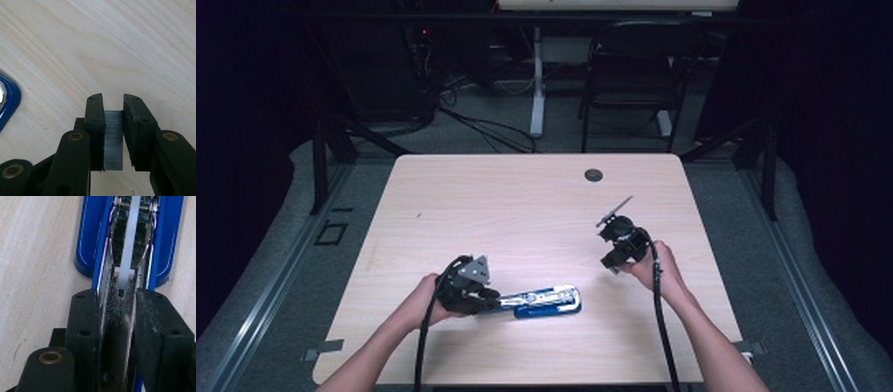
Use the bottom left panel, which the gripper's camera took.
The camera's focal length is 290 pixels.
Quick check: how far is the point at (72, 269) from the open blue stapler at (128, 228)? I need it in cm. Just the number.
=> 4.1
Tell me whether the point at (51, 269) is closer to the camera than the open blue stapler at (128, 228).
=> no
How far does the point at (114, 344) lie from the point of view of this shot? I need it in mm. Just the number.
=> 101
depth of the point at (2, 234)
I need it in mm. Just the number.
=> 159
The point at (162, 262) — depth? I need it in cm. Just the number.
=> 14.3
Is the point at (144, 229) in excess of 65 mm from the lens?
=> yes
